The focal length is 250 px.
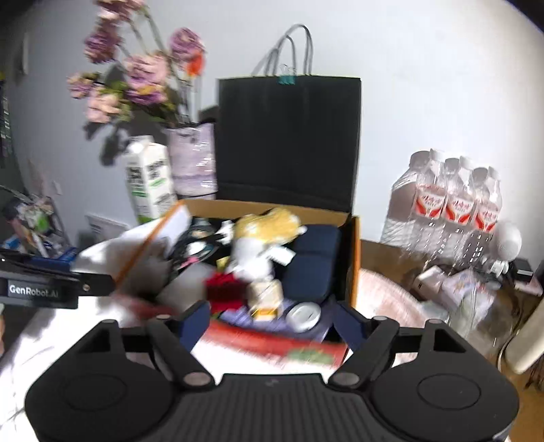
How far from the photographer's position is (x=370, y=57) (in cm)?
31.9

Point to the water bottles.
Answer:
(456,204)

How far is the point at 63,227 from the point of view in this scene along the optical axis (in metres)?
1.296

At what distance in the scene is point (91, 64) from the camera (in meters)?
0.521

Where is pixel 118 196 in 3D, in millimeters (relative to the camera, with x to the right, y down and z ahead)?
(-588, -186, 820)

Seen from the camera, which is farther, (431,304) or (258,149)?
(258,149)

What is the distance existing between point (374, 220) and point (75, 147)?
3.835ft

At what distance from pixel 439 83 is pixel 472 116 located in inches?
3.21

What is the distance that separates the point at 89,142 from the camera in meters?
0.731

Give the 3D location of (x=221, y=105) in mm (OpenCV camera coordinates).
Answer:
(-88, -239, 378)

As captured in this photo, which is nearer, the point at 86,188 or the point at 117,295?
the point at 117,295

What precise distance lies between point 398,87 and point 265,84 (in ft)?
0.745

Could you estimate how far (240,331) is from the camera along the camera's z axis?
253 mm

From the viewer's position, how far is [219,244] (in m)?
0.405

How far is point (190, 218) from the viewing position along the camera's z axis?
0.463m

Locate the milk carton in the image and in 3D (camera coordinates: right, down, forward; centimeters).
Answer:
(150,180), at (-25.4, -13.3, 46.7)

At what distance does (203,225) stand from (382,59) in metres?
0.435

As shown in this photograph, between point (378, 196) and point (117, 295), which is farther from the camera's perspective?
point (378, 196)

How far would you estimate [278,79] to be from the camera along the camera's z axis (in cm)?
33.4
